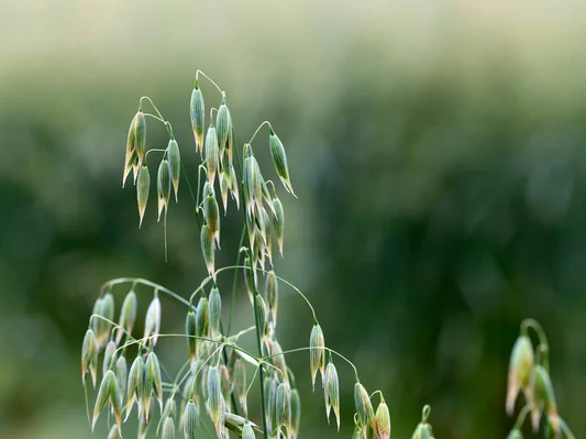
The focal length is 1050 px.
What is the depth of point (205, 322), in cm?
37.2
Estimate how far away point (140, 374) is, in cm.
35.3
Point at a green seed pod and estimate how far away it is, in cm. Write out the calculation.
Location: (519, 370)
Edges: (509, 414), (527, 336)
Size in pixels = √((527 - 509)² + (414 - 336)²) = 80 px
Real size ≈ 2.3 cm
Distance from the camera = focal length · real size / size in pixels = 1050 · 2.3 / 80 = 30.2 cm
